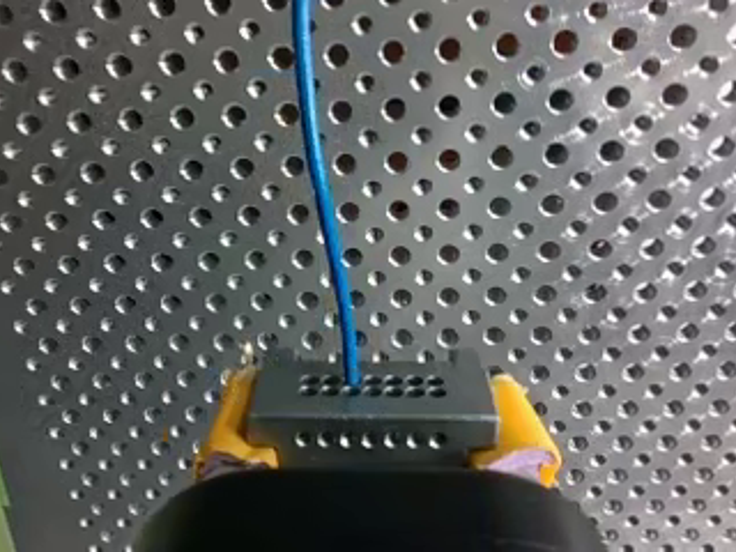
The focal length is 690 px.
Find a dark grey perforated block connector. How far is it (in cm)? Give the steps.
Position in the image: (412, 419)
Endpoints: (251, 408), (493, 408)
Size in the image = 493 − 251 = 242 px
Actual size ≈ 3.9 cm
Depth = focal length × actual size ÷ size in the image = 690 × 3.9 ÷ 242 = 11.1 cm
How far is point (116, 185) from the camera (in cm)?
27.8
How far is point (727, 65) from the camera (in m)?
0.245
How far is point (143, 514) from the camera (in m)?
0.365
